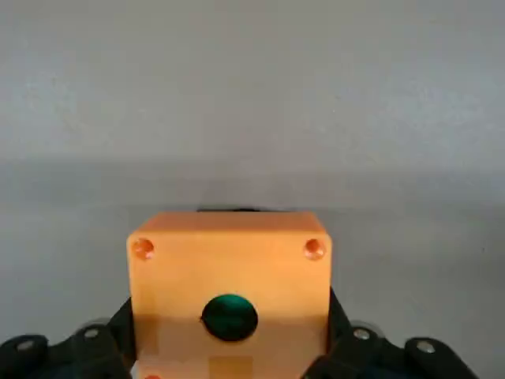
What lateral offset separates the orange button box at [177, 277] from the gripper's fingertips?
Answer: left 2 centimetres
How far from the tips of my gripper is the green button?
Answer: 3 centimetres
